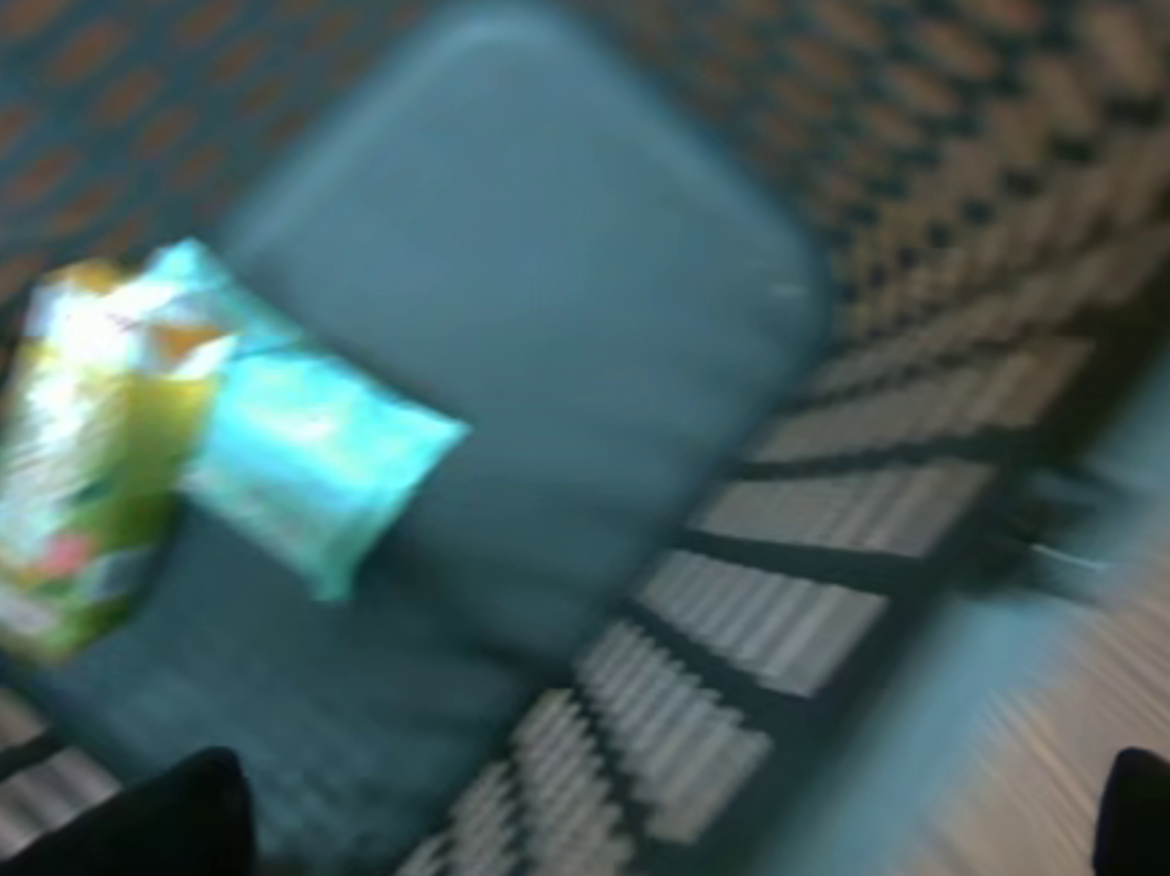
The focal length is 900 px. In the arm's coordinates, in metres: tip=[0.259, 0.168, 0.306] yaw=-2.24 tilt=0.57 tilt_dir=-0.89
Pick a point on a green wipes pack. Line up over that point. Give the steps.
Green wipes pack: at (320, 450)
Spot straight below the gripper: (563, 628)
Offset right in the picture ≈ -0.097 m
Offset up in the picture ≈ 0.071 m
Picture right, in the arm's axes = (cos(yaw), sin(yaw)) = (cos(-2.24), sin(-2.24)) = (-0.620, -0.784)
Picture up, in the arm's axes = (-sin(yaw), cos(yaw)) = (0.784, -0.620)
Move = offset right × picture right + offset up × picture up = -0.097 × (-0.620, -0.784) + 0.071 × (0.784, -0.620) = (0.116, 0.032) m
New position = tip + move = (0.259, 0.168) + (0.116, 0.032) = (0.375, 0.200) m
Distance to move = √(0.116² + 0.032²) = 0.120 m
Lined up to begin with (within 0.02 m)? 0.120 ≥ 0.02, so no
